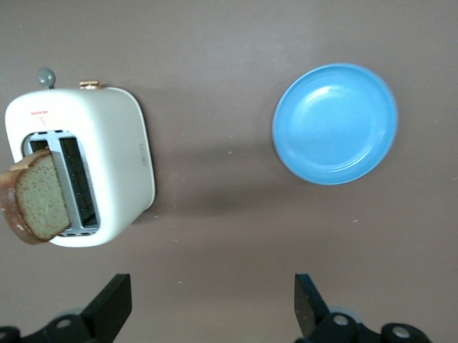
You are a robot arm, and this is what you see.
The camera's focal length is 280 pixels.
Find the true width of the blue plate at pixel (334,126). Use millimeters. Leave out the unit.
201
